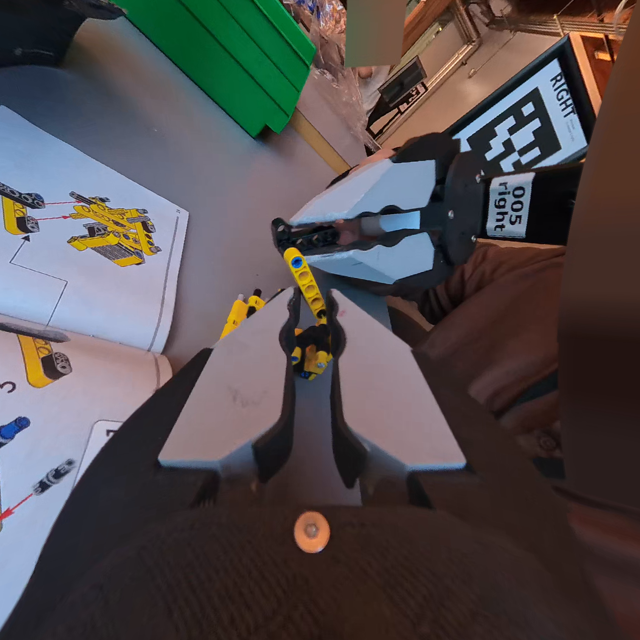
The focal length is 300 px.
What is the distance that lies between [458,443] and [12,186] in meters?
0.207

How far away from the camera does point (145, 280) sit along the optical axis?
16.2cm

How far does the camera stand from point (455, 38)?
4.949 m

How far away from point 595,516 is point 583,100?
0.813 meters

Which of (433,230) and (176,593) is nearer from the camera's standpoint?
(176,593)

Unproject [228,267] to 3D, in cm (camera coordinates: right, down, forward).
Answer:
(-6.6, -3.8, 22.3)

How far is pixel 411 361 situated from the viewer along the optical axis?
0.298ft

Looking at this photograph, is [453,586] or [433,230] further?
[433,230]

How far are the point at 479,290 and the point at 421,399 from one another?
0.359 metres

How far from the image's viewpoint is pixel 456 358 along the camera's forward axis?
349 mm

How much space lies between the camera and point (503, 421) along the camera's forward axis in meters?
0.285

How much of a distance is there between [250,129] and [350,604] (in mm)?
433

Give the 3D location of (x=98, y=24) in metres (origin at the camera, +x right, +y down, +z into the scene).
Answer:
(-0.193, -0.259, 0.263)

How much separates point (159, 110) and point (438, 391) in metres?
0.319

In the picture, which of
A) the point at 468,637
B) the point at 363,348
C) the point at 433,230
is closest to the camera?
the point at 468,637

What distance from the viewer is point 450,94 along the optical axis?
4776 mm

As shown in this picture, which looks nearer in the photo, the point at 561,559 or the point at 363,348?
the point at 561,559

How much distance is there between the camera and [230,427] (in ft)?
0.232

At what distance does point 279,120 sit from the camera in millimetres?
360

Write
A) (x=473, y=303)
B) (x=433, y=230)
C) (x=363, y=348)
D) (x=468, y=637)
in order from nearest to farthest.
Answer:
(x=468, y=637), (x=363, y=348), (x=433, y=230), (x=473, y=303)

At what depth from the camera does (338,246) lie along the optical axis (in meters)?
0.149

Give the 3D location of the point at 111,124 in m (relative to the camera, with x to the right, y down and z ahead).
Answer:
(-0.146, -0.137, 0.211)

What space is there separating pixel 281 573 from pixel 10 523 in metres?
0.086
